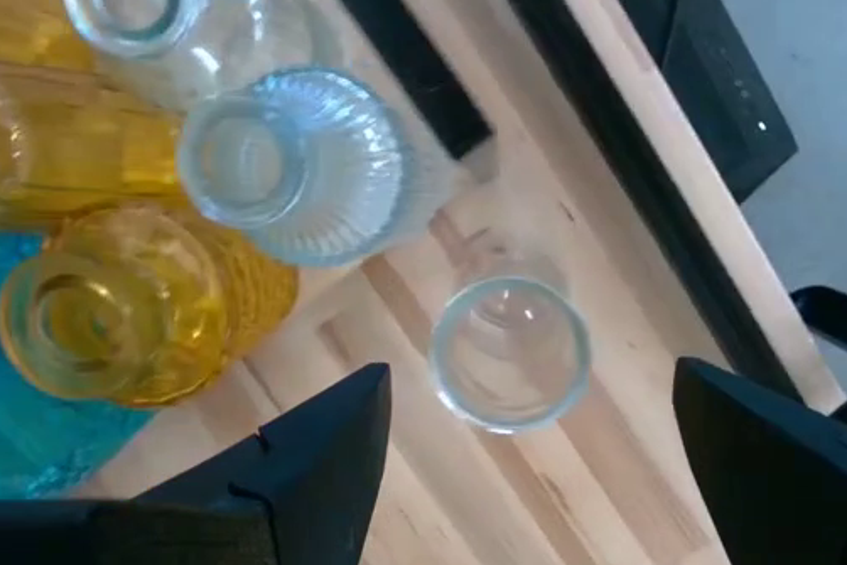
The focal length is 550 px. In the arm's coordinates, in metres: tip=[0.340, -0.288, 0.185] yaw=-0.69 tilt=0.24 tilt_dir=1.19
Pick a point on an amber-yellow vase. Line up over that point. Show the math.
Amber-yellow vase: at (145, 297)
Spot straight below the gripper: (527, 280)
Error right in the image ≈ -0.114 m
Error up in the image ≈ 0.009 m, ignoring height (the point only appears below the landing spot because of the viewpoint)
Image right, in the arm's axes = (cos(yaw), sin(yaw)) = (cos(-0.69), sin(-0.69)) = (0.771, -0.637)
Image up, in the arm's axes = (-sin(yaw), cos(yaw)) = (0.637, 0.771)
Move = error right × image right + error up × image up = -0.114 × (0.771, -0.637) + 0.009 × (0.637, 0.771) = (-0.082, 0.080) m
New position = tip + move = (0.340, -0.288) + (-0.082, 0.080) = (0.258, -0.208) m
Length of the move = √((-0.082)² + 0.080²) = 0.115 m
Already lined up (within 0.02 m)? 0.115 ≥ 0.02, so no
